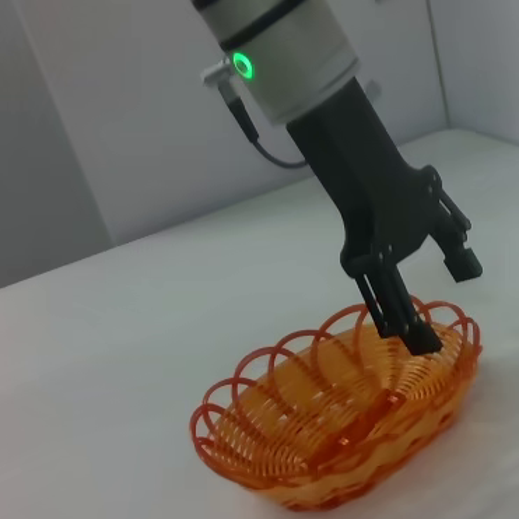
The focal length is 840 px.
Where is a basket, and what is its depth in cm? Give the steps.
Location: (339, 410)
Edges: (211, 469), (479, 341)
Size in the image = sqrt((479 - 211)^2 + (469 - 341)^2) = 297 px
Real size: about 16.3 cm
Distance from the camera = focal length * real size / size in the image = 840 * 16.3 / 297 = 46.1 cm
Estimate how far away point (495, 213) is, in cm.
71.4
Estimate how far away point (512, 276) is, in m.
0.607
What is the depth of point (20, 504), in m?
0.501
